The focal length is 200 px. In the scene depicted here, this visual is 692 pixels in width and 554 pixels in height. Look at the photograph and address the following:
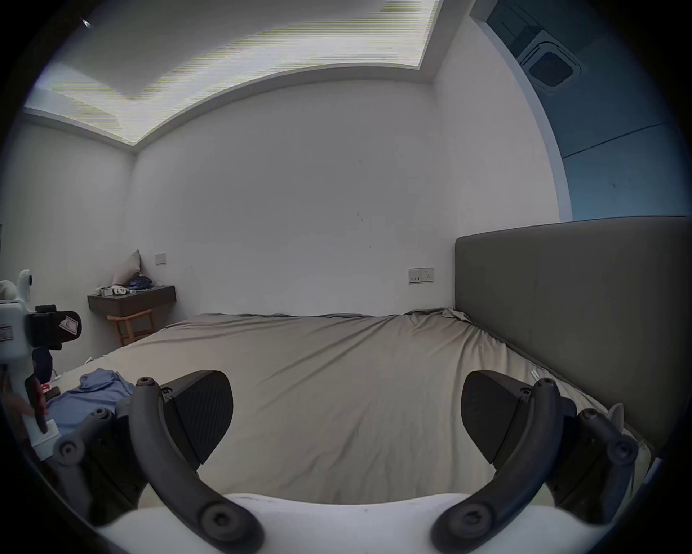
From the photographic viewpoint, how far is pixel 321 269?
133.8cm

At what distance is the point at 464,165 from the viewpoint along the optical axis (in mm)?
1067

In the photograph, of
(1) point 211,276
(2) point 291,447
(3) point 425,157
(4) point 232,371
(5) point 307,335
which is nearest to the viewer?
(2) point 291,447

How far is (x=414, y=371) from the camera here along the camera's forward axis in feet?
2.105

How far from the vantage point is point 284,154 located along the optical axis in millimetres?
1256

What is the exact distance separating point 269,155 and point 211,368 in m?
1.391

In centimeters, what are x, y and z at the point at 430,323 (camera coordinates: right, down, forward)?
(48.9, 26.8, 110.8)

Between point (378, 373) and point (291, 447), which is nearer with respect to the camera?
point (291, 447)

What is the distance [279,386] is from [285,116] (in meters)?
1.726

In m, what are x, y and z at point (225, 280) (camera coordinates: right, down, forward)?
(-0.912, 0.025, 1.380)

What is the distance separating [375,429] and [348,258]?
1044 millimetres

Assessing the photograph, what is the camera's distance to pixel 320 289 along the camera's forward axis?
1.353 meters

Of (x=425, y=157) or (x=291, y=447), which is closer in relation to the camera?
(x=291, y=447)

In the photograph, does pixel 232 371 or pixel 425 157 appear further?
pixel 425 157

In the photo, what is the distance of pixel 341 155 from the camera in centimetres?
124.3

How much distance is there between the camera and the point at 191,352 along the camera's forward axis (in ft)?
2.481

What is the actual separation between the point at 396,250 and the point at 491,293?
0.652 meters

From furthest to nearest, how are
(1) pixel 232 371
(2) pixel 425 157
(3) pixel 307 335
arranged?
(2) pixel 425 157 > (3) pixel 307 335 > (1) pixel 232 371

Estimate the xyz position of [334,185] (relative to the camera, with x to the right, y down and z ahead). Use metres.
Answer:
(-0.076, -0.608, 1.271)

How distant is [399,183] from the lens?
1248 mm

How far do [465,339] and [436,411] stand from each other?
1.695ft

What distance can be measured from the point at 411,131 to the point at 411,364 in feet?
4.857

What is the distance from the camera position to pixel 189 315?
143.3 cm
